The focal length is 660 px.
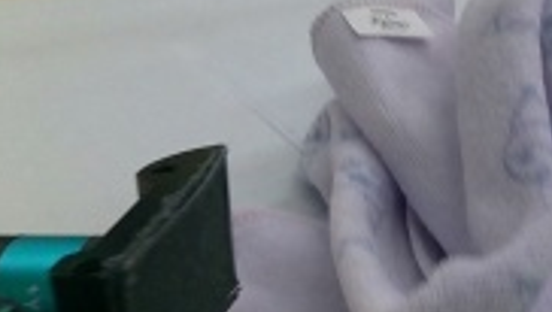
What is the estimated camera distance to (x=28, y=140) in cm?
27.2

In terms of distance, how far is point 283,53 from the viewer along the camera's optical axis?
356 millimetres

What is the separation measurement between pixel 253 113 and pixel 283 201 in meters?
0.063

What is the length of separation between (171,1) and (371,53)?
8.60 inches

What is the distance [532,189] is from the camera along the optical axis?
123mm

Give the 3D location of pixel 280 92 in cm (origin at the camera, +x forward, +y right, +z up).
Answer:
(32.1, 0.3, 3.1)

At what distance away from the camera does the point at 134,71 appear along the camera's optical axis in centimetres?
32.4

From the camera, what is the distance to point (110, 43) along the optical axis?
345 millimetres

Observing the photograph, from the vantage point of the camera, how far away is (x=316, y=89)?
326 millimetres

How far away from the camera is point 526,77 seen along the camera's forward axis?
137 millimetres

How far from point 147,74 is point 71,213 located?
4.07 inches

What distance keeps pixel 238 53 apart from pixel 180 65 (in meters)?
0.033

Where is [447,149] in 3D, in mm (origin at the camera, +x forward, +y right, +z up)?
(174, 47, 2)

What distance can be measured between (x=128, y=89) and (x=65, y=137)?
0.147ft

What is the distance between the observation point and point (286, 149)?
0.922 feet

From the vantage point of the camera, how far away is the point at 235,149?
277 millimetres

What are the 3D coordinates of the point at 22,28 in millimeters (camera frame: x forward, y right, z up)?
(350, -122, 63)
